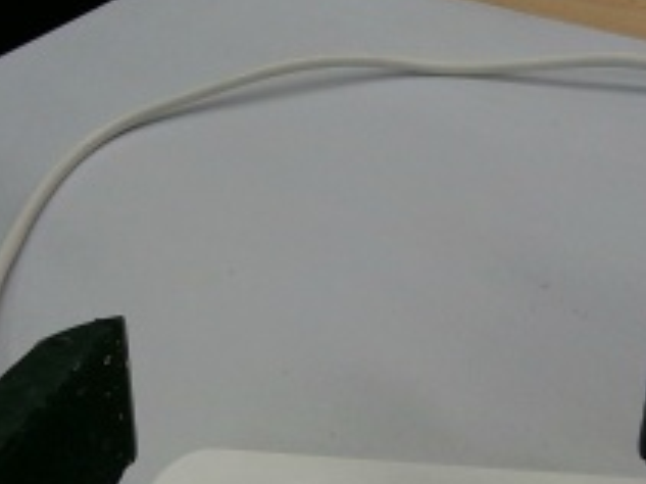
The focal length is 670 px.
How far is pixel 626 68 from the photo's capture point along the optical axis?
0.32 meters

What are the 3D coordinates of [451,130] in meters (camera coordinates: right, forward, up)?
(0.058, 0.304, 0.050)

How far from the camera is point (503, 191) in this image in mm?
269

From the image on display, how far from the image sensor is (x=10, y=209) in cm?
30.7

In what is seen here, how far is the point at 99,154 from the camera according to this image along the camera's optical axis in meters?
0.33

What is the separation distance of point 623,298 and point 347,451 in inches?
4.19

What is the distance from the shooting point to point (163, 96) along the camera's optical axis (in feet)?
1.19

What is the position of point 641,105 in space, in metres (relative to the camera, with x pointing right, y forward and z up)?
(0.141, 0.297, 0.060)

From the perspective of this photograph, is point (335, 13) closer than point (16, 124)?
No

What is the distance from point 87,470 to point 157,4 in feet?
1.40

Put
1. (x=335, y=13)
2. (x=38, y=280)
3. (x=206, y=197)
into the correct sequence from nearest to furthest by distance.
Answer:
(x=38, y=280) → (x=206, y=197) → (x=335, y=13)

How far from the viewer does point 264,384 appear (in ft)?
0.71

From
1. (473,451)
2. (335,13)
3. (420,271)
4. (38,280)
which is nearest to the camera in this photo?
(473,451)

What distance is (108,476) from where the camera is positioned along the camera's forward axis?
85 mm

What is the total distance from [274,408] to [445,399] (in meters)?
0.05

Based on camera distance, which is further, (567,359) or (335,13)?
(335,13)

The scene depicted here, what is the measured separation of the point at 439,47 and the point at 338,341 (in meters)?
0.20

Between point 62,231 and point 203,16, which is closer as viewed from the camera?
point 62,231

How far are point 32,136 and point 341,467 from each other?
0.893 feet

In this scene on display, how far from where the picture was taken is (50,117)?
0.36 m

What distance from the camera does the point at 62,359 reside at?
0.267ft

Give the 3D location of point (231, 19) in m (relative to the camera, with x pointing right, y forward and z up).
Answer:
(-0.057, 0.420, 0.137)

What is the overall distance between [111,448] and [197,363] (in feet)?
0.47
